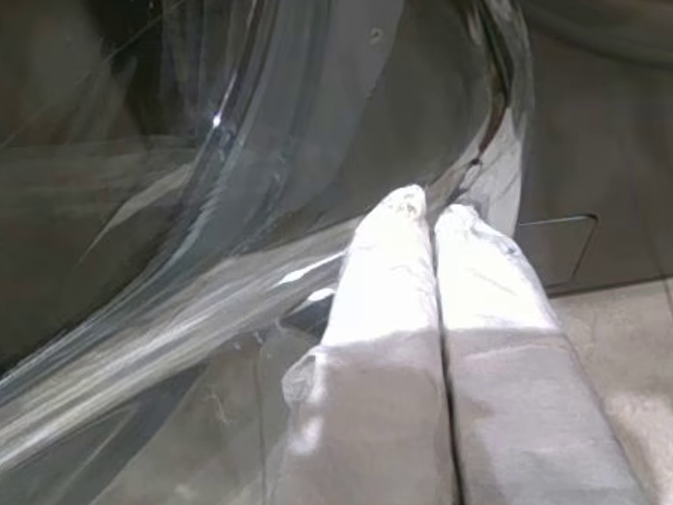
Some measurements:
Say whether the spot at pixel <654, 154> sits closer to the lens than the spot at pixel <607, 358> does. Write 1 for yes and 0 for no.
1

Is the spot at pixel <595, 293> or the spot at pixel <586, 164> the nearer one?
It looks like the spot at pixel <586, 164> is nearer.

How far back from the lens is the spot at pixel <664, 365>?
Close to 30.0 in.

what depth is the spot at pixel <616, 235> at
27.2 in, roughly.

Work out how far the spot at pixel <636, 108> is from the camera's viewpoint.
21.8 in from the camera.

